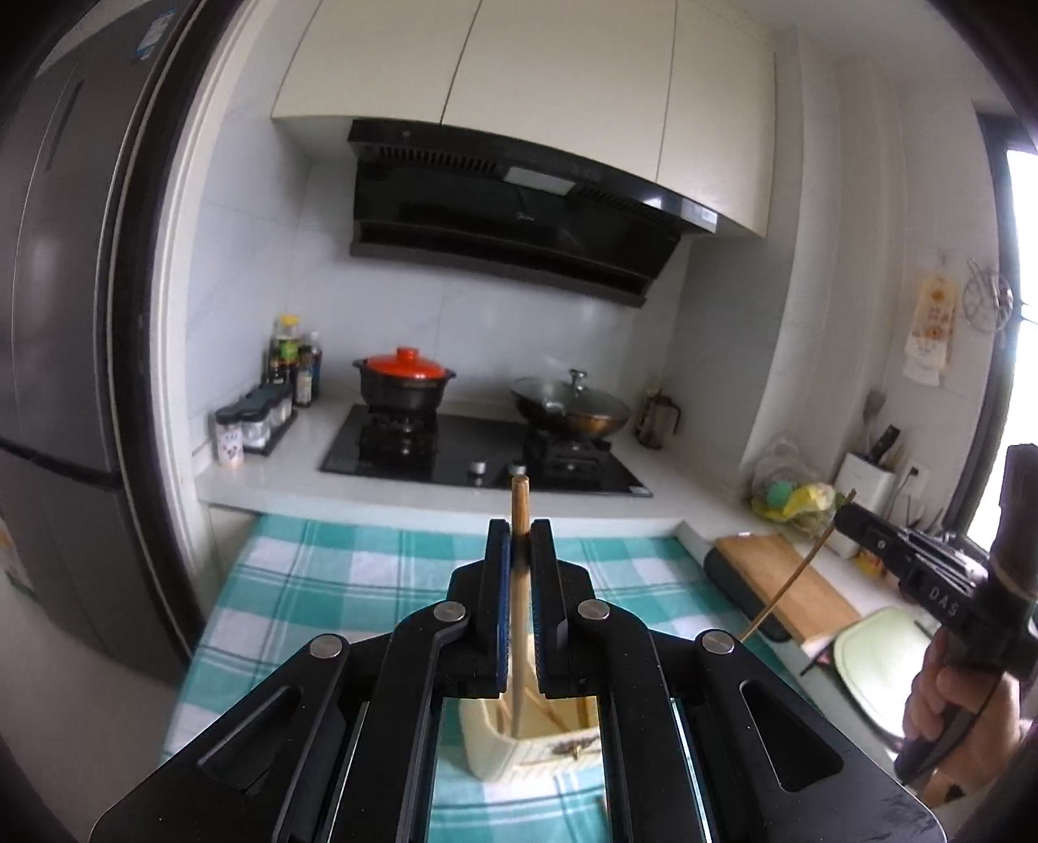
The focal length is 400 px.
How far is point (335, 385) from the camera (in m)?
1.15
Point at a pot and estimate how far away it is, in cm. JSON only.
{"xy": [575, 411], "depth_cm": 90.3}
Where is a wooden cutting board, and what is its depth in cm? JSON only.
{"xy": [812, 610], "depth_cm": 52.0}
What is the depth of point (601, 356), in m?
1.30
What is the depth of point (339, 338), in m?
1.10
